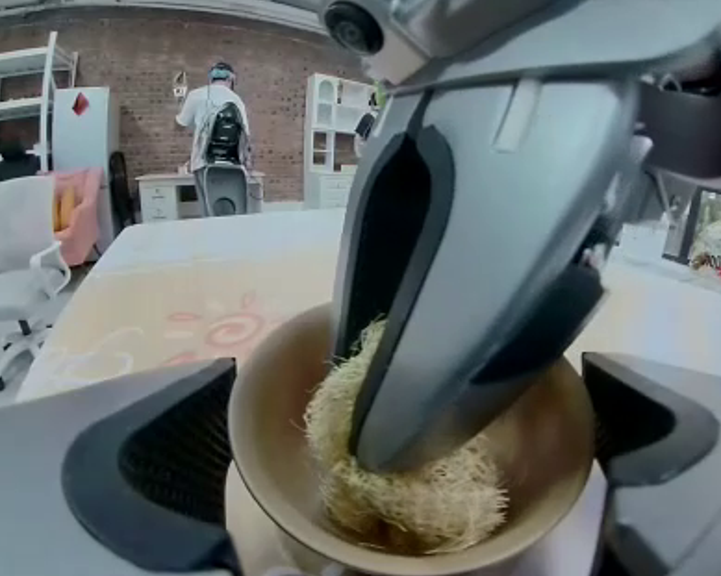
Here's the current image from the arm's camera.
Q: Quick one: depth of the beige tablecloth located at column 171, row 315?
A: Around 21.1 centimeters.
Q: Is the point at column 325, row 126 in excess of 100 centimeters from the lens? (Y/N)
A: Y
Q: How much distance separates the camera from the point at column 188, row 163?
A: Looks like 272.0 centimeters.
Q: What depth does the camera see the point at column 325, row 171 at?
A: Maybe 333.0 centimeters.
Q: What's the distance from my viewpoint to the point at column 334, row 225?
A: Maybe 49.3 centimeters.
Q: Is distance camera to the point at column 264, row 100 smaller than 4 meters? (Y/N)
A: Y
